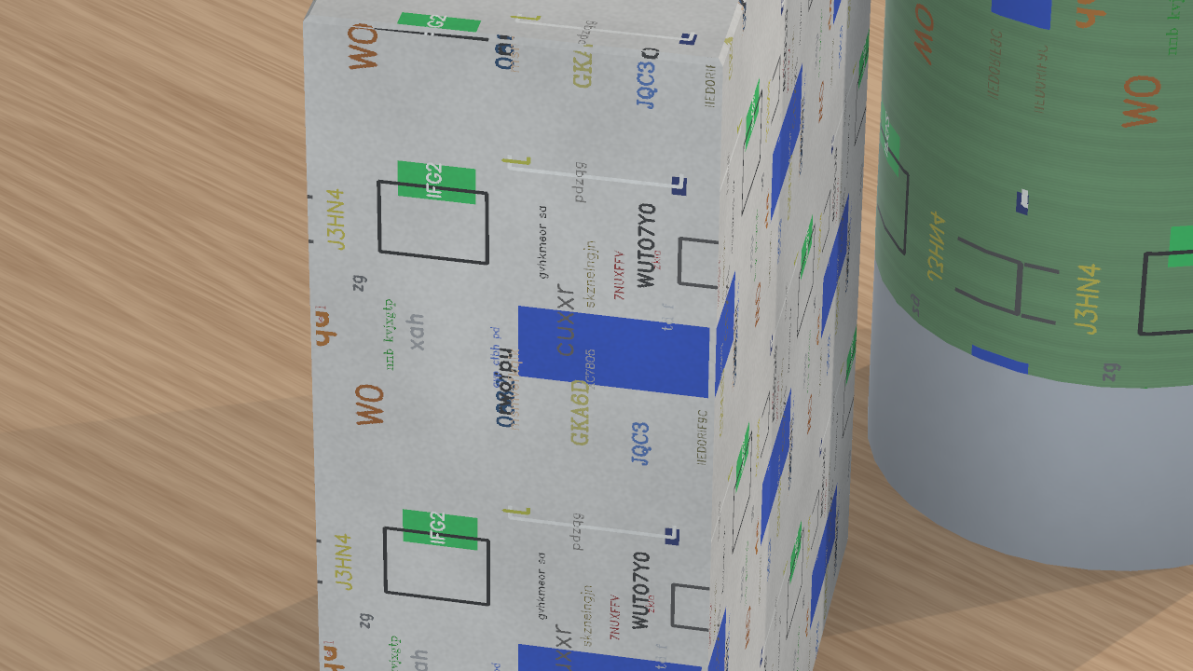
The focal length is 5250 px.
Measured from the camera, the closer of the spot at pixel (815,74) and the spot at pixel (171,157) is the spot at pixel (815,74).
In this image, the depth of the spot at pixel (769,600) is roughly 33.5 inches.
The front-to-back separation from the spot at pixel (401,278) back to the spot at pixel (917,498) is 8.2 inches.
